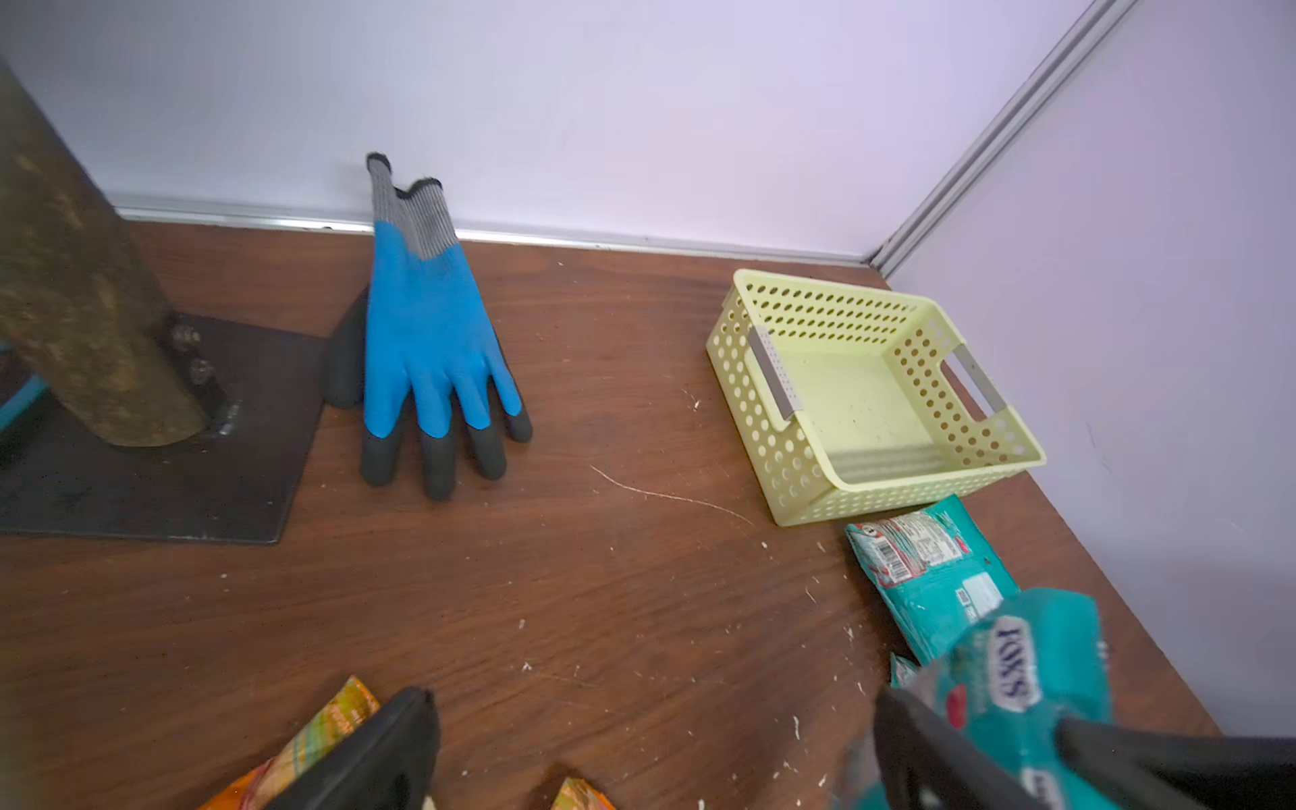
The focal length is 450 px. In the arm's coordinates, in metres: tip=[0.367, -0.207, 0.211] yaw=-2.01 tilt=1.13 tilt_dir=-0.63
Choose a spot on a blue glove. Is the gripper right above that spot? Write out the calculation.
Blue glove: pixel (428, 329)
Going straight down, the gripper lands at: (514, 757)
Gap right in the image ≈ -0.105 m
Gap up in the image ≈ 0.238 m
Image right, in the arm's axes = (cos(yaw), sin(yaw)) = (cos(-2.01), sin(-2.01)) = (-0.425, -0.905)
Image up, in the arm's axes = (-sin(yaw), cos(yaw)) = (0.905, -0.425)
Move = gap right × image right + gap up × image up = -0.105 × (-0.425, -0.905) + 0.238 × (0.905, -0.425) = (0.260, -0.006) m
Goal = tip + move = (0.367, -0.207) + (0.260, -0.006) = (0.627, -0.213) m
Length of the move = √(0.260² + (-0.006)²) = 0.260 m
Lined up (within 0.02 m)? 0.260 ≥ 0.02, so no
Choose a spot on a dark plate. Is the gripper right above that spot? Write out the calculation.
Dark plate: pixel (140, 476)
Going straight down, the gripper lands at: (514, 757)
Gap right in the image ≈ -0.216 m
Gap up in the image ≈ 0.114 m
Image right, in the arm's axes = (cos(yaw), sin(yaw)) = (cos(-2.01), sin(-2.01)) = (-0.425, -0.905)
Image up, in the arm's axes = (-sin(yaw), cos(yaw)) = (0.905, -0.425)
Move = gap right × image right + gap up × image up = -0.216 × (-0.425, -0.905) + 0.114 × (0.905, -0.425) = (0.195, 0.147) m
Goal = tip + move = (0.367, -0.207) + (0.195, 0.147) = (0.562, -0.060) m
Length of the move = √(0.195² + 0.147²) = 0.244 m
Lined up (within 0.02 m)? 0.244 ≥ 0.02, so no
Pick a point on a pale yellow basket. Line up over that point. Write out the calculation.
Pale yellow basket: pixel (786, 449)
Going straight down, the gripper lands at: (514, 757)
Gap right in the image ≈ 0.170 m
Gap up in the image ≈ 0.189 m
Image right, in the arm's axes = (cos(yaw), sin(yaw)) = (cos(-2.01), sin(-2.01)) = (-0.425, -0.905)
Image up, in the arm's axes = (-sin(yaw), cos(yaw)) = (0.905, -0.425)
Move = gap right × image right + gap up × image up = 0.170 × (-0.425, -0.905) + 0.189 × (0.905, -0.425) = (0.099, -0.234) m
Goal = tip + move = (0.367, -0.207) + (0.099, -0.234) = (0.466, -0.441) m
Length of the move = √(0.099² + (-0.234)²) = 0.254 m
Lined up before moving (within 0.02 m)? 0.254 ≥ 0.02, so no
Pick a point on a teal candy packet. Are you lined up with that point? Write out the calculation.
Teal candy packet: pixel (1017, 673)
Going straight down, the gripper lands at: (514, 757)
Gap right in the image ≈ 0.149 m
Gap up in the image ≈ 0.017 m
Image right, in the arm's axes = (cos(yaw), sin(yaw)) = (cos(-2.01), sin(-2.01)) = (-0.425, -0.905)
Image up, in the arm's axes = (-sin(yaw), cos(yaw)) = (0.905, -0.425)
Move = gap right × image right + gap up × image up = 0.149 × (-0.425, -0.905) + 0.017 × (0.905, -0.425) = (-0.048, -0.142) m
Goal = tip + move = (0.367, -0.207) + (-0.048, -0.142) = (0.319, -0.349) m
Length of the move = √((-0.048)² + (-0.142)²) = 0.150 m
Lined up (within 0.02 m)? 0.150 ≥ 0.02, so no
